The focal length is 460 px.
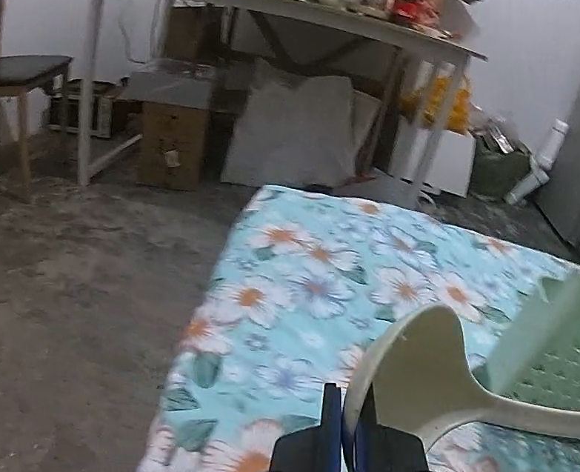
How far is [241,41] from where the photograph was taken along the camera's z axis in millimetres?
2123

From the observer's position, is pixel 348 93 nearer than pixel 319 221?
No

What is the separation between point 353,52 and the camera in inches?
77.13

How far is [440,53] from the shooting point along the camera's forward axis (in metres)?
1.09

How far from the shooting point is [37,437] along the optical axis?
68.0cm

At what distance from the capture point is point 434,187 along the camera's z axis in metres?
1.95

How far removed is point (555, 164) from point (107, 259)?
7.170 ft

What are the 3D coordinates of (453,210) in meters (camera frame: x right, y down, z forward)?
(0.720, -0.125, 1.927)

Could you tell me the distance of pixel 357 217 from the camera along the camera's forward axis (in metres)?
0.50

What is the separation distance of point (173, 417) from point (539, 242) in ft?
6.65

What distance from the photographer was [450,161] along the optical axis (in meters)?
1.92

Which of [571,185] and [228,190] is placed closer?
[228,190]

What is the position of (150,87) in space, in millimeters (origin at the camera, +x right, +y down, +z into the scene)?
(-470, -496, 1407)

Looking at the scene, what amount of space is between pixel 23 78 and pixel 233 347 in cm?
125.9

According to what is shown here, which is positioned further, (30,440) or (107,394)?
(107,394)

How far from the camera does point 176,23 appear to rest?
1.82 metres

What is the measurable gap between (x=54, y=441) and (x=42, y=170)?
1.16 metres

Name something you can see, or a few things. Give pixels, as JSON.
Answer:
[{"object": "cream spoon", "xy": [424, 367]}]
